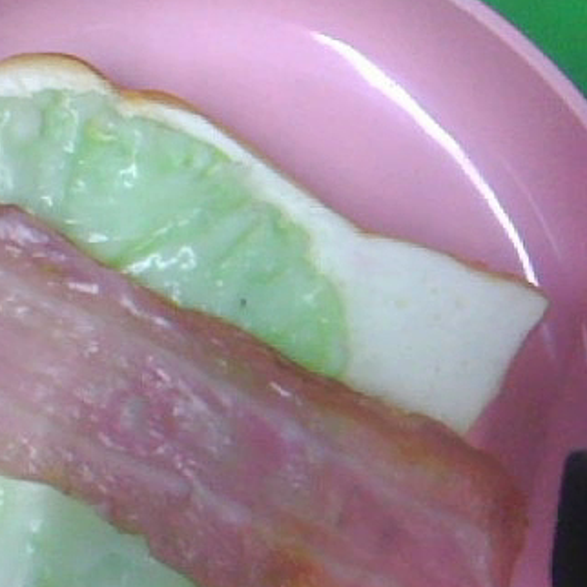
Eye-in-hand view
Q1. Does the end effector need a leftward or rightward shift to align with the plate near x=347, y=61?
A1. right

Q2. Does the end effector need a leftward or rightward shift to align with the bacon near x=319, y=504?
A2. right

Q3. Estimate depth: the bacon near x=319, y=504. Measure in inches. No need to be exact. Digits only.
A3. 7

Q4. What is the depth gap between the gripper fingertips and the plate near x=347, y=61, along the approach direction only in inches? No need to be exact. Digits only.
A4. 4

Q5. What vertical offset, in the gripper frame, lies between the plate near x=347, y=61 and the gripper's approach axis in inches? No need to be exact. Digits only. Positive means up.
A5. 2

